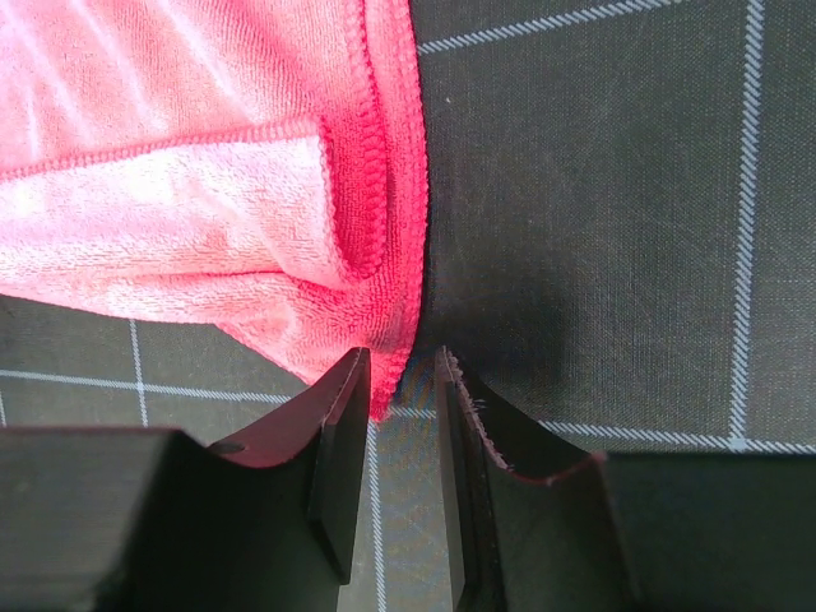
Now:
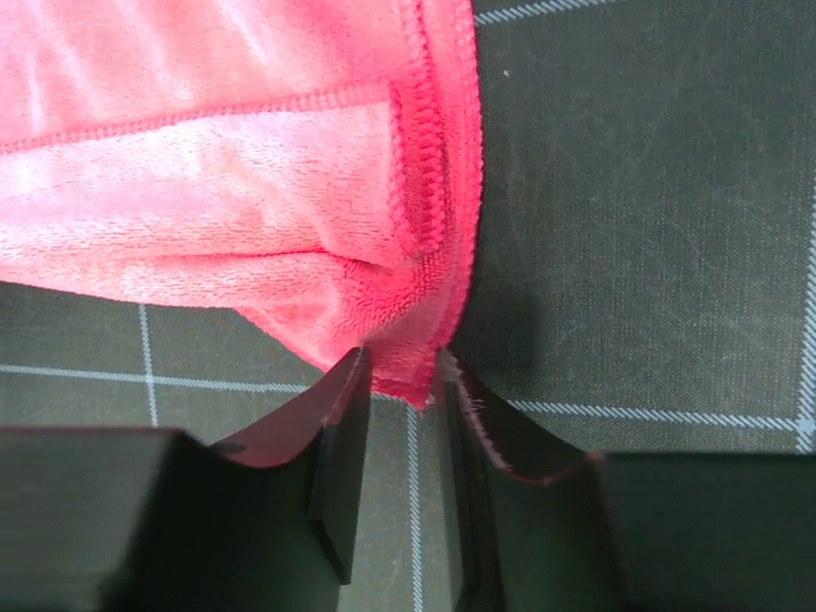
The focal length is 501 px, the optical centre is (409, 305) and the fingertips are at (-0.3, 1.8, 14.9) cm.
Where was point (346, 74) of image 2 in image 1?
[293, 107]
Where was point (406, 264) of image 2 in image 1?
[347, 286]
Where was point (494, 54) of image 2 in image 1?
[436, 81]
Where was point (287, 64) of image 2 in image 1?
[242, 98]
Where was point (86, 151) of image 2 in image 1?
[74, 177]
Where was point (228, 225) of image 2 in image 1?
[196, 247]
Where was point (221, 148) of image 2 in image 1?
[186, 176]
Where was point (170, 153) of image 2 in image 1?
[145, 180]
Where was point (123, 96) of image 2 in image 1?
[107, 125]
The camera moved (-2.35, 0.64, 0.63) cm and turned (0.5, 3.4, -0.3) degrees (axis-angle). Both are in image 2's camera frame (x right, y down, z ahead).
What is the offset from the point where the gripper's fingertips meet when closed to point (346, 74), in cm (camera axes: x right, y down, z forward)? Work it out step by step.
Match in image 1: (293, 107)
Lens distortion: small
Without the rotation = (293, 107) rotated by (-0.5, -3.4, 0.3) degrees = (263, 108)
Shift in x = 263 - 346 = -83 px
Pixels from centre = 263 - 409 = -146 px
Depth = (focal length × move right - pixels from centre × move ahead) / shift = (501 × (-2.35) - (-146) × 0.63) / (-83) = (-1177.35 - (-91.98)) / (-83) = -1085.37 / (-83) = 13.1 cm
Right of the camera = (x - centre x) × depth / focal length = (346 - 409) × 13.1 / 501 = -1.6 cm
Down from the camera = (y - centre y) × depth / focal length = (74 - 305) × 13.1 / 501 = -6.0 cm
Offset = (right, down, depth) - fingertips = (-1.6, -6.0, 13.1) - (-0.3, 1.8, 14.9) = (-1.3, -7.8, -1.8) cm
Would closing now pinch that exact spot? no
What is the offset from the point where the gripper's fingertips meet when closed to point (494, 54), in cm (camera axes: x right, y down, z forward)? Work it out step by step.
Match in image 1: (436, 81)
Lens distortion: small
Without the rotation = (436, 81) rotated by (-0.5, -3.4, 0.3) degrees = (407, 87)
Shift in x = 407 - 494 = -87 px
Pixels from centre = 407 - 409 = -2 px
Depth = (focal length × move right - pixels from centre × move ahead) / shift = (501 × (-2.35) - (-2) × 0.63) / (-87) = (-1177.35 - (-1.26)) / (-87) = -1176.09 / (-87) = 13.5 cm
Right of the camera = (x - centre x) × depth / focal length = (494 - 409) × 13.5 / 501 = 2.3 cm
Down from the camera = (y - centre y) × depth / focal length = (54 - 305) × 13.5 / 501 = -6.8 cm
Offset = (right, down, depth) - fingertips = (2.3, -6.8, 13.5) - (-0.3, 1.8, 14.9) = (2.6, -8.6, -1.4) cm
Would closing now pinch that exact spot? no
